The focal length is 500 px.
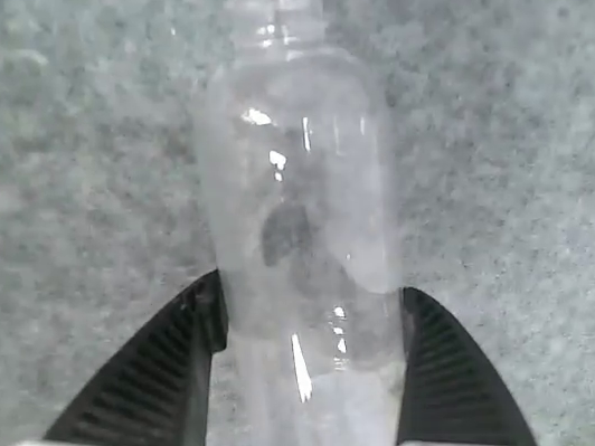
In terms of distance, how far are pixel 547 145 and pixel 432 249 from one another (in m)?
0.04

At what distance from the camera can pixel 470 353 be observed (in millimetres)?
102

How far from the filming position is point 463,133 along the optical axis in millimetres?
134

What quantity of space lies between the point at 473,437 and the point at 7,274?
109mm

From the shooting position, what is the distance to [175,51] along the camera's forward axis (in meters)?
0.11

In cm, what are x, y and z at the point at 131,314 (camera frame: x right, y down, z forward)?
(-4.3, 2.4, 13.2)

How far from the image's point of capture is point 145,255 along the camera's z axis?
128 mm

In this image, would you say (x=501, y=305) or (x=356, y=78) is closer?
(x=356, y=78)

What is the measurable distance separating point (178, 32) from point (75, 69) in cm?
2.4

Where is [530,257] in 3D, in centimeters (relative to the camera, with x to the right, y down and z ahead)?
(7.0, 1.0, 15.1)

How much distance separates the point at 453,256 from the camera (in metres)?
0.14

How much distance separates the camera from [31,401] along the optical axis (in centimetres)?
13.4

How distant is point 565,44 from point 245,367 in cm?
12.0

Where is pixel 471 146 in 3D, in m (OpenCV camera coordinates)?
(0.047, -0.021, 0.136)

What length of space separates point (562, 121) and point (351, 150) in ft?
0.21

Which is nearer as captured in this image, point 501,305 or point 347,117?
point 347,117

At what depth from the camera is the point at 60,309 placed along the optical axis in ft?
0.42

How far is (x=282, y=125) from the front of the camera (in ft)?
0.37

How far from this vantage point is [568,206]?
148 mm

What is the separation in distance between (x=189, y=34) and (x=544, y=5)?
0.09 m
